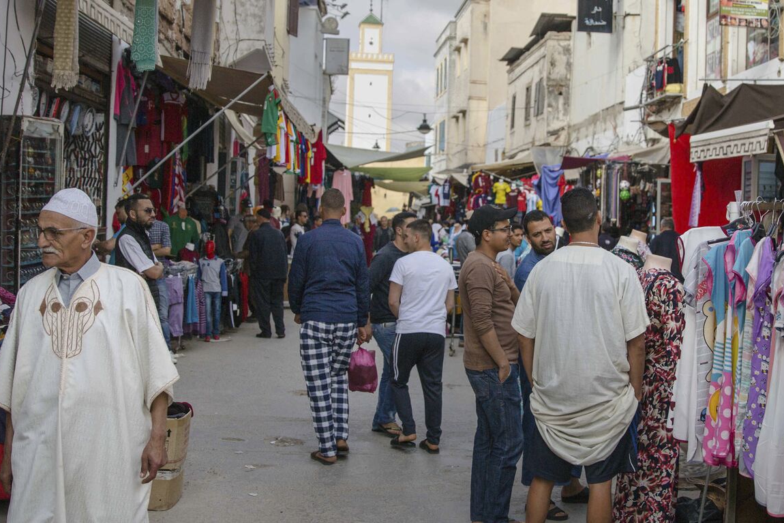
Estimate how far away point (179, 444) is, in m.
5.449
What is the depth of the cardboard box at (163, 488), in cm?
547.3
